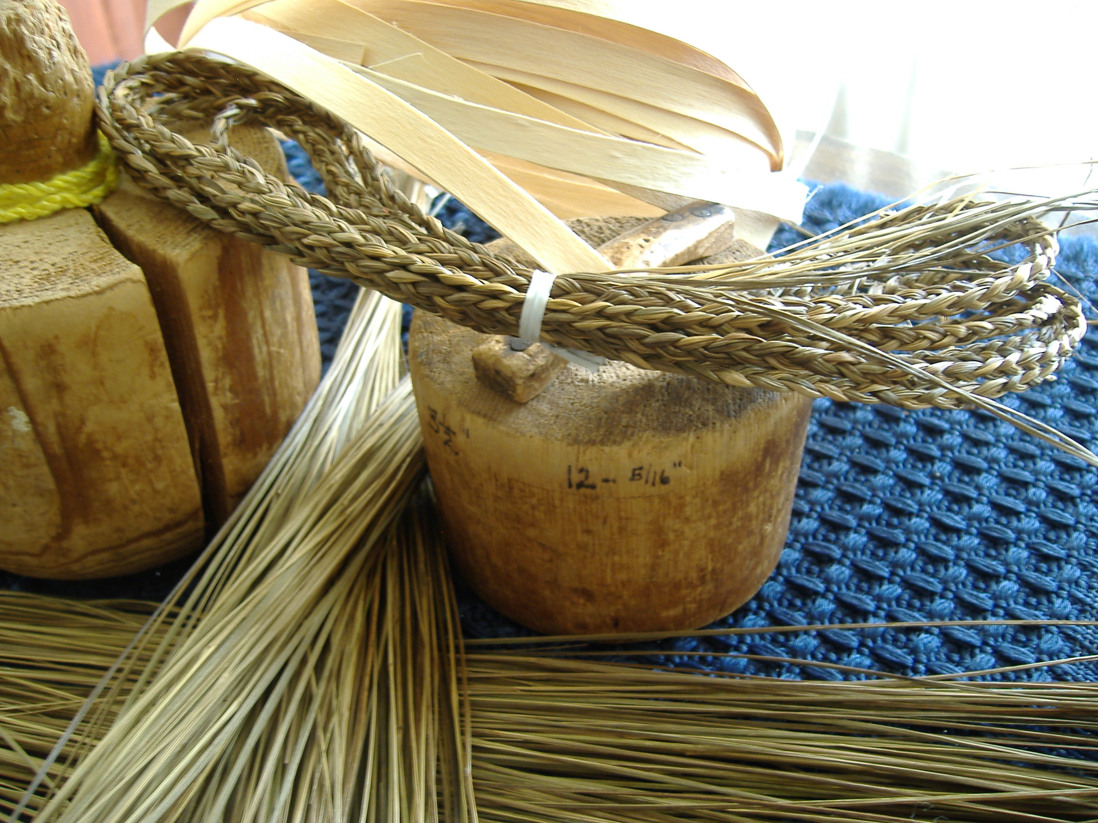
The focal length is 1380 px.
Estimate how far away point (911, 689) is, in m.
0.321
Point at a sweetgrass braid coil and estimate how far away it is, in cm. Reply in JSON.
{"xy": [674, 322], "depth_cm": 28.4}
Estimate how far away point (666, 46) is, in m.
0.359
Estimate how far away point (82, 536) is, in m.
0.348
